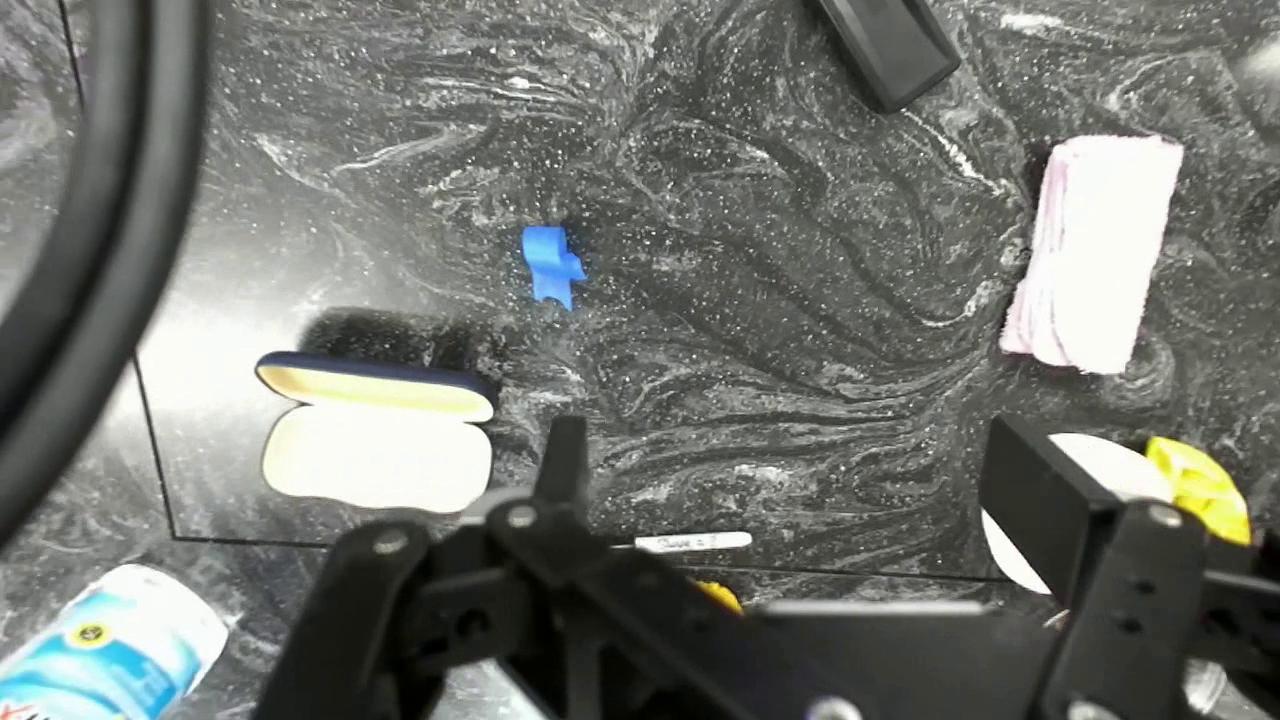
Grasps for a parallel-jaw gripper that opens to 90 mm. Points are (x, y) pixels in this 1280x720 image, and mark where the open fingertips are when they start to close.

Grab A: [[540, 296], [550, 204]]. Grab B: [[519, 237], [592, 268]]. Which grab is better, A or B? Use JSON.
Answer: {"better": "A", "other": "slips"}

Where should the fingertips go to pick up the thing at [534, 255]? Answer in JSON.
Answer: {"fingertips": [[516, 263], [587, 244]]}

